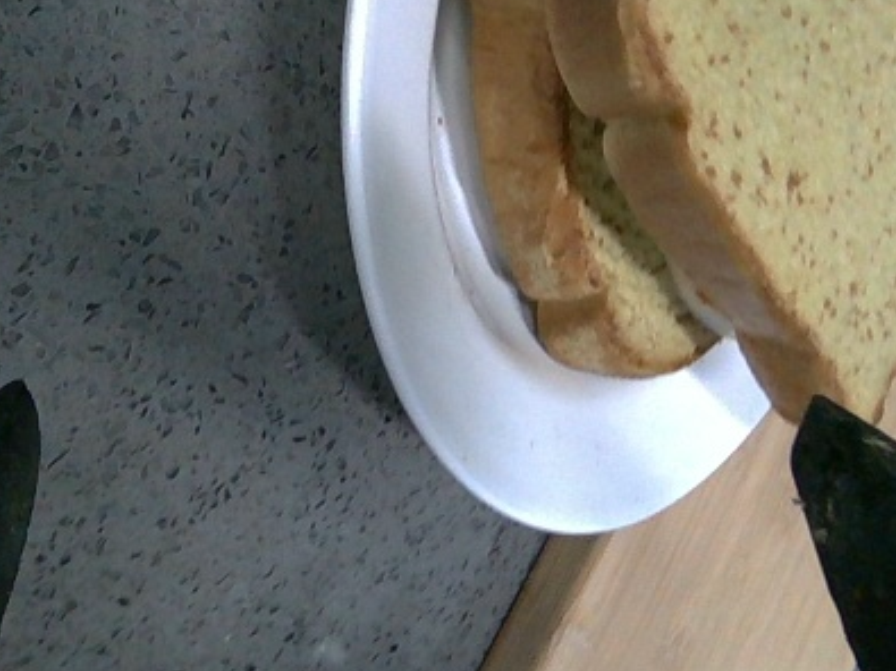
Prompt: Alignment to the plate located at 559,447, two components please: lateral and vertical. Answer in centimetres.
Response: 3.8 cm right; 6.1 cm down.

